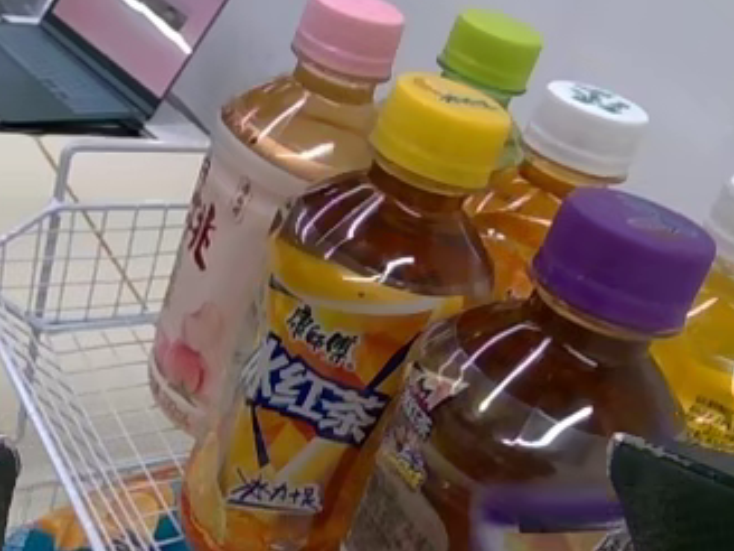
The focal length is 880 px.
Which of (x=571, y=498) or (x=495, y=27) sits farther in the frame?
(x=495, y=27)

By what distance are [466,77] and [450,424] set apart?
0.499ft

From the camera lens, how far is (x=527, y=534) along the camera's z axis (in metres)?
0.17

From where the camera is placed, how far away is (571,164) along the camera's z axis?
25.2 centimetres

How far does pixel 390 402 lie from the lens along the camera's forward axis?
22.1 cm

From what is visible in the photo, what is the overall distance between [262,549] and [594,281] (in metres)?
0.13

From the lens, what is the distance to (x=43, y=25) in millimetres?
1277

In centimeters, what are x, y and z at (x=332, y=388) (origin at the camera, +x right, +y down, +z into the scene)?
(-0.9, 2.8, 21.7)

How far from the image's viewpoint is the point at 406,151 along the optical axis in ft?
0.70

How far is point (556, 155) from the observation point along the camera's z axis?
0.835 feet

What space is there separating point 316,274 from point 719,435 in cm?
10.2

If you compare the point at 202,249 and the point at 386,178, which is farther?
the point at 202,249

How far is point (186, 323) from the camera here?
0.30m

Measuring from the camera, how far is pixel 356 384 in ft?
0.71

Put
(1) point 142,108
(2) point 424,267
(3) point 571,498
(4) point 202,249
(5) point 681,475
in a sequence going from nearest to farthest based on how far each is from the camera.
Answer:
(5) point 681,475 < (3) point 571,498 < (2) point 424,267 < (4) point 202,249 < (1) point 142,108

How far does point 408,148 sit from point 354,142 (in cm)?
6.1

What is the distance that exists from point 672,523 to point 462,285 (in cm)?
12.6

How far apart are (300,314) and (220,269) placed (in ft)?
0.27

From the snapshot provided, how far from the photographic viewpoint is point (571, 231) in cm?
17.4

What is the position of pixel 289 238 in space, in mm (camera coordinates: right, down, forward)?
(-19, -9, 215)

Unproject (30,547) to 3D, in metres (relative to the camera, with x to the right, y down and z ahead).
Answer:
(-0.141, 0.114, 0.344)

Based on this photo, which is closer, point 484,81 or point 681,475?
point 681,475

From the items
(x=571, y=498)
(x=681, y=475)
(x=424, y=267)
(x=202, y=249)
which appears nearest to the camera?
(x=681, y=475)
